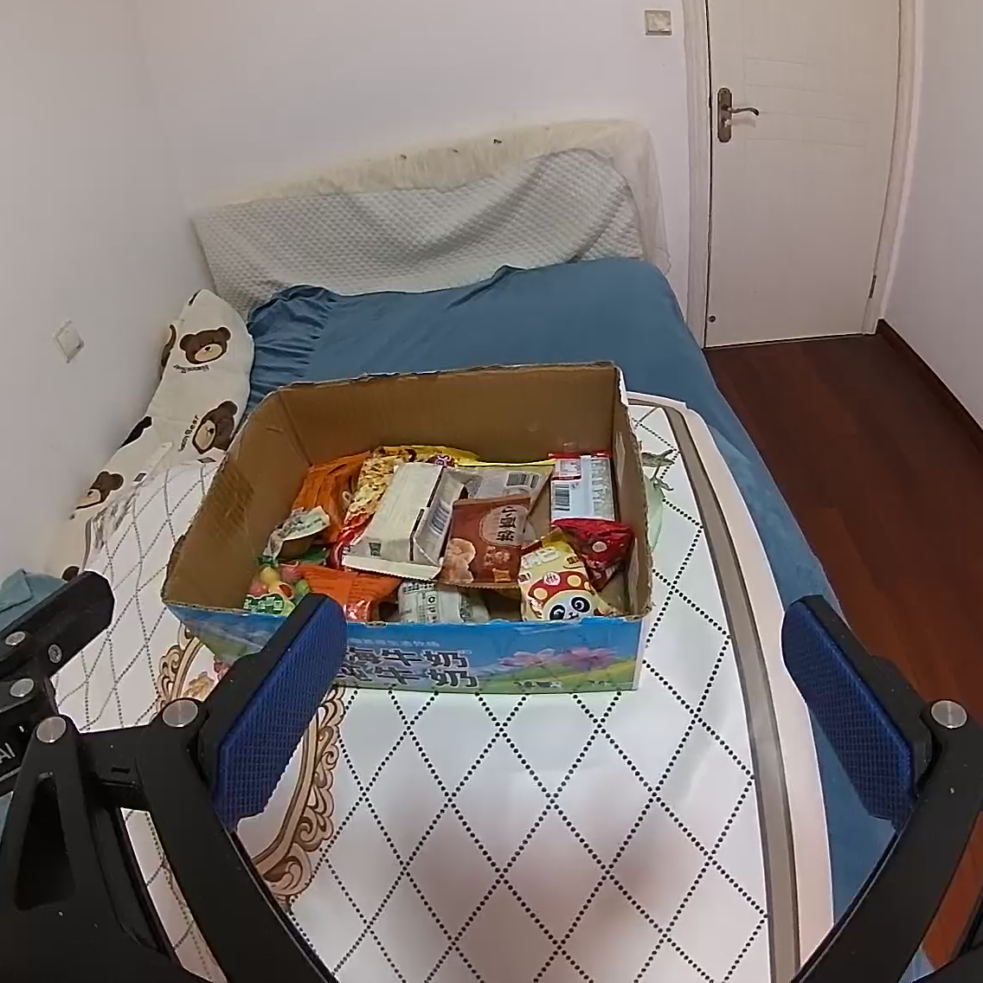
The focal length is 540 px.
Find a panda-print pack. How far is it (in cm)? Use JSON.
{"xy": [561, 590], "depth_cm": 35.5}
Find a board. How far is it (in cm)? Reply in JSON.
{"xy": [566, 811], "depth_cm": 27.7}
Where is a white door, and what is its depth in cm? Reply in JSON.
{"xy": [799, 99], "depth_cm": 136.0}
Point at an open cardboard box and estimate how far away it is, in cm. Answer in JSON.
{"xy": [238, 499], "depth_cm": 39.4}
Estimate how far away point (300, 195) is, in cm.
138.7
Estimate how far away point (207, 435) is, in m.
1.098
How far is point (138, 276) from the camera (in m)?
1.122
